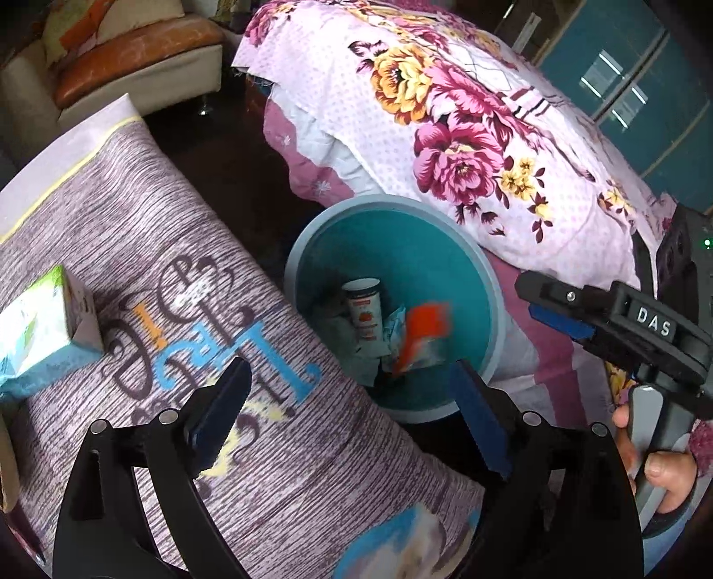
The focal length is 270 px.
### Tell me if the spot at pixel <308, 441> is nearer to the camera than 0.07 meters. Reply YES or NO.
NO.

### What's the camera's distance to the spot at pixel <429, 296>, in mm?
~395 millimeters.

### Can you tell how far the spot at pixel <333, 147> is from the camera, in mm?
~443 millimeters.

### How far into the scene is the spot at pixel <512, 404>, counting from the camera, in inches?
~3.0 inches.

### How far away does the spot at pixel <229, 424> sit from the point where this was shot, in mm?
~85 millimeters.

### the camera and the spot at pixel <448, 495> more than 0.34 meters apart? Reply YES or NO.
NO.

